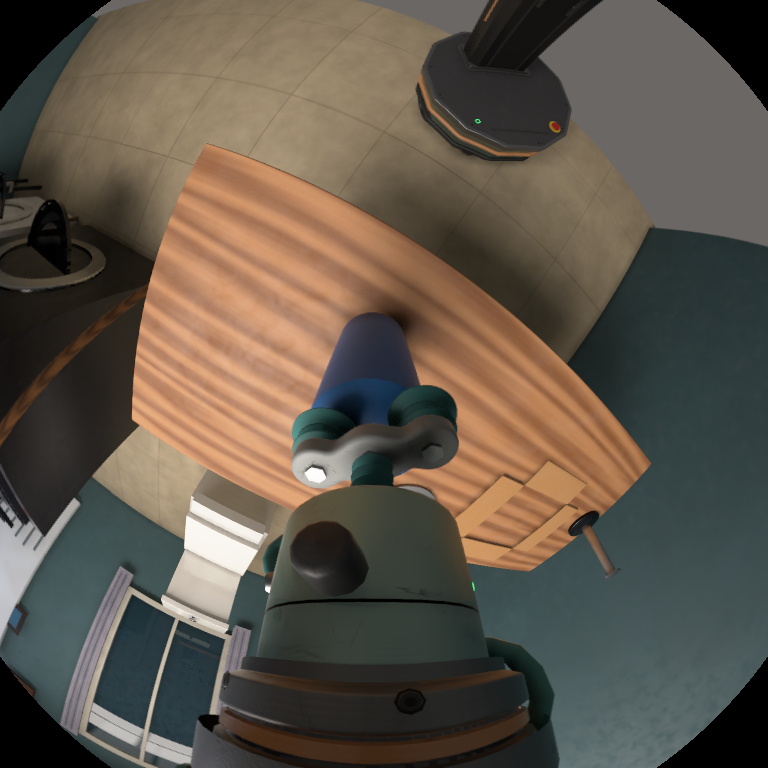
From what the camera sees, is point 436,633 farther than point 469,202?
No

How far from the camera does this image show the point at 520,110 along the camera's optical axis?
1.810 ft

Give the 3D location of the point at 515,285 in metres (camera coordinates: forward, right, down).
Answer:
(1.079, 0.564, -0.423)

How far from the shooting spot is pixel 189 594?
0.998m

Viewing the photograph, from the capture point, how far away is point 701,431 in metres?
0.485

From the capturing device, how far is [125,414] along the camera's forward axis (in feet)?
3.235

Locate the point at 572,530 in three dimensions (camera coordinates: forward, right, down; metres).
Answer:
(0.506, 0.446, 0.347)

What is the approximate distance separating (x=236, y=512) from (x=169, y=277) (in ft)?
4.080

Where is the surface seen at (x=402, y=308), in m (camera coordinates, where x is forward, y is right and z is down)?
(0.295, 0.020, -0.081)

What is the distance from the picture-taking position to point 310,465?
4.32 inches

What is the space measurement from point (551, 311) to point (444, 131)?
35.36 inches

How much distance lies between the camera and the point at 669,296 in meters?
0.739

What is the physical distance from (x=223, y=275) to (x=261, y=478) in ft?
0.989

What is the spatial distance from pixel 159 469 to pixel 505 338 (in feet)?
7.311

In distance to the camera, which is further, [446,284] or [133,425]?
[133,425]

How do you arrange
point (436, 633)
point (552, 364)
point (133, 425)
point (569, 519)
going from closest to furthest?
point (436, 633)
point (552, 364)
point (569, 519)
point (133, 425)

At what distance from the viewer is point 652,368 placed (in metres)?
0.760

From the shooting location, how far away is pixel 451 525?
6.4 centimetres

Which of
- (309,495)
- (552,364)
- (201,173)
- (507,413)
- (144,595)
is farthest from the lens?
(144,595)

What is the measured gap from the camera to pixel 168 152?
28.26 inches

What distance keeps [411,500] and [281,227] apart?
291mm

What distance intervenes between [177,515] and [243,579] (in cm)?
87.9

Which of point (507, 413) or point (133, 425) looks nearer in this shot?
point (507, 413)
